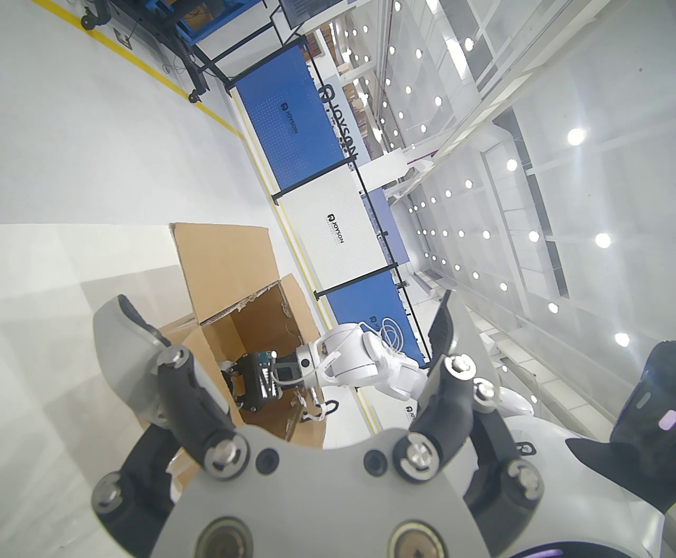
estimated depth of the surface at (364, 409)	3.65 m.
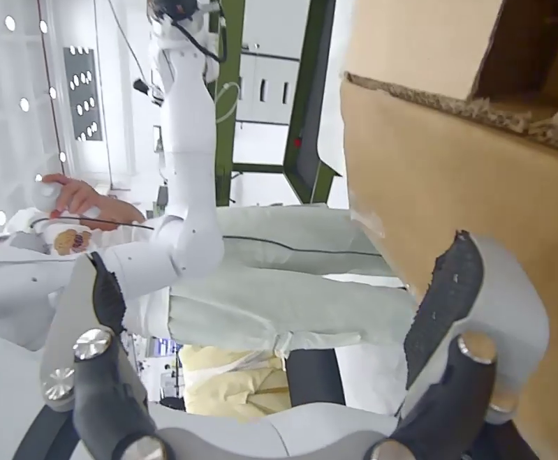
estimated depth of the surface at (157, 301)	0.74 m.
